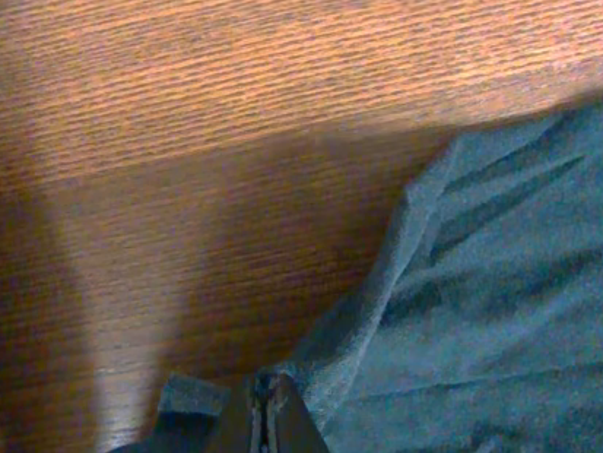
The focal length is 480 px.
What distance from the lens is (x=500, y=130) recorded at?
0.18 meters

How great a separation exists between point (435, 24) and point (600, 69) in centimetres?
6.1

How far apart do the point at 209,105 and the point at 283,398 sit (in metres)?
0.12

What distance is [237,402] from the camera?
0.255ft

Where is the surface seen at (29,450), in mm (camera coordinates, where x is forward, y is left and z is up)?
(186, 112, -92)

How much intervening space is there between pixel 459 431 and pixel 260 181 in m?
0.12

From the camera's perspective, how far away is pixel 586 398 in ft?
0.60

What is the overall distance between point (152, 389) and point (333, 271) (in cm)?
8.6

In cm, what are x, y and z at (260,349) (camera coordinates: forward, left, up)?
(18.3, 1.6, -4.8)

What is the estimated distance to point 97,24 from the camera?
0.17 metres

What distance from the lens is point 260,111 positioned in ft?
0.57

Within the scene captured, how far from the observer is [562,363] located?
7.19 inches

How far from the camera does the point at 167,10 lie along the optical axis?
0.563 feet

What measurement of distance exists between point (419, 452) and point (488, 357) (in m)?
0.04

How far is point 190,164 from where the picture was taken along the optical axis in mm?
177

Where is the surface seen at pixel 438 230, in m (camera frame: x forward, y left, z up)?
(0.180, -0.051, -0.001)

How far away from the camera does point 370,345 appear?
0.580 feet
